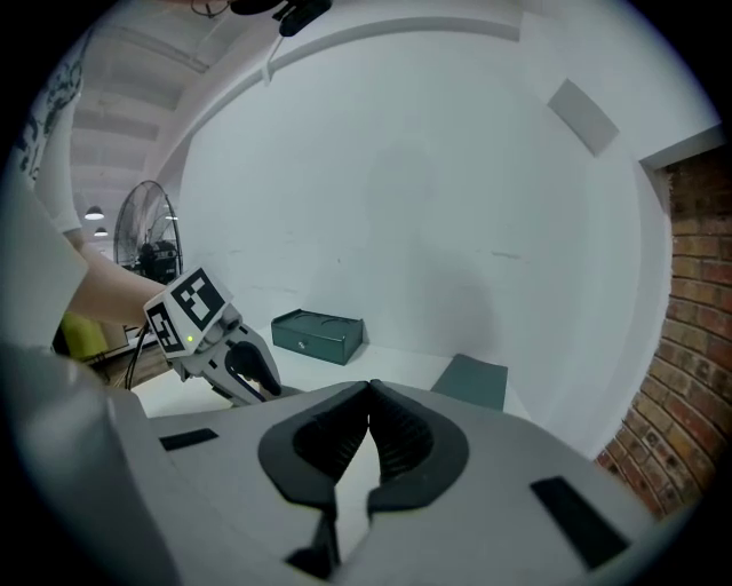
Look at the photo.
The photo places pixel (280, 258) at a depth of 0.613m.
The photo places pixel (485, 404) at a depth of 0.271m.
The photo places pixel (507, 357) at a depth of 0.417m.
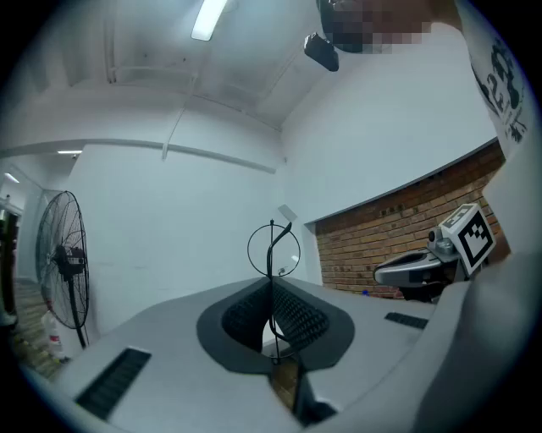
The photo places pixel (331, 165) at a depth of 1.185m.
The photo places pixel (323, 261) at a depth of 1.339m.
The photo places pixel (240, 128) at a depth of 1.521m.
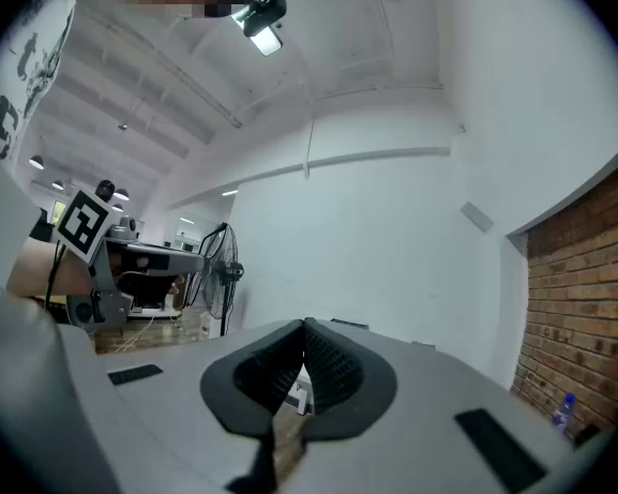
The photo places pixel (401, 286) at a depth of 0.996m.
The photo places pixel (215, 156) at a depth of 2.554m.
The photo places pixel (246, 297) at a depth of 1.549m.
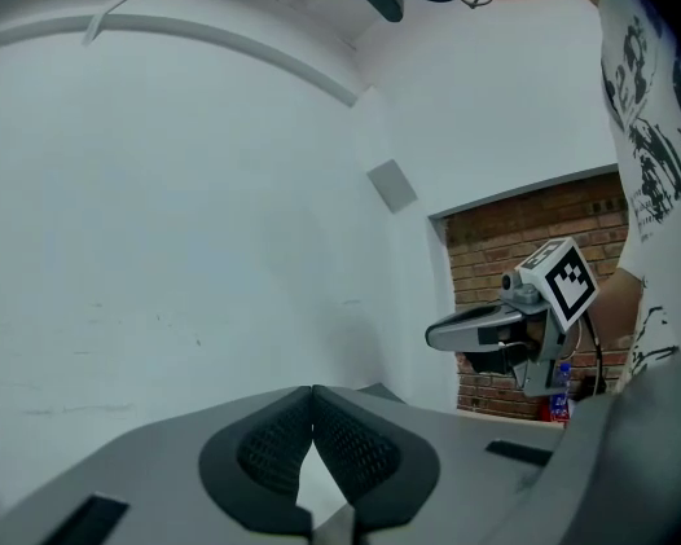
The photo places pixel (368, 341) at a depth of 0.703m.
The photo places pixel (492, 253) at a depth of 0.848m.
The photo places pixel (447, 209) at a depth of 0.834m.
